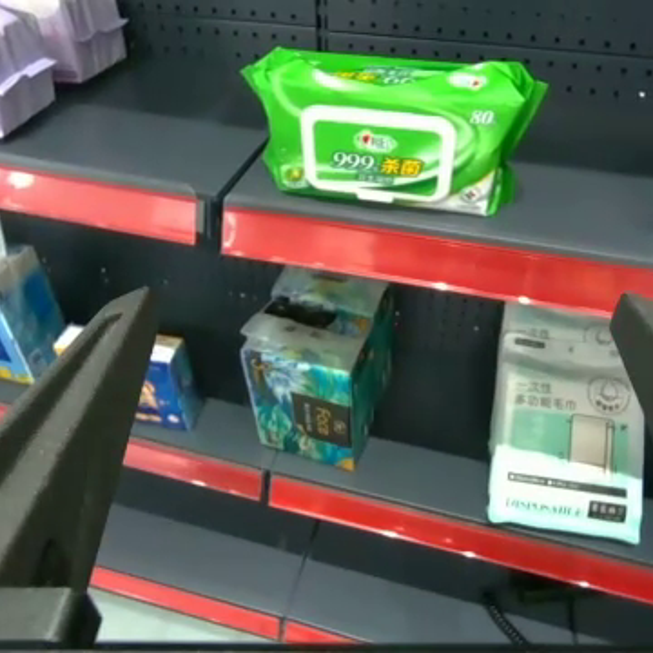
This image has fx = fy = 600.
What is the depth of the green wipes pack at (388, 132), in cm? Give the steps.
Actual size ~ 18.5 cm
Edge pixels: (269, 125), (518, 140)
Apparent size = sqrt((518 - 269)**2 + (140 - 125)**2) = 249 px
Depth = focal length * actual size / apparent size = 600 * 18.5 / 249 = 44.6 cm
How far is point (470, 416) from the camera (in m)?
0.81
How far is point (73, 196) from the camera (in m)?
0.52
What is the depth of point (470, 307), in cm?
80.5
